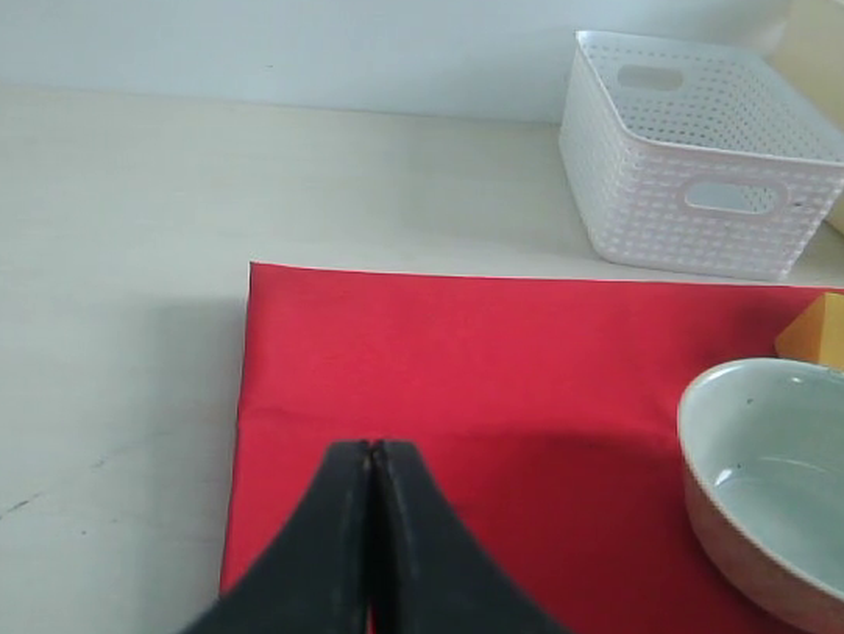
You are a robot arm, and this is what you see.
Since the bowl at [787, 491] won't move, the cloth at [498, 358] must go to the right in the image to meet it.
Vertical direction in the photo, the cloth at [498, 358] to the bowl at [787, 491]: down.
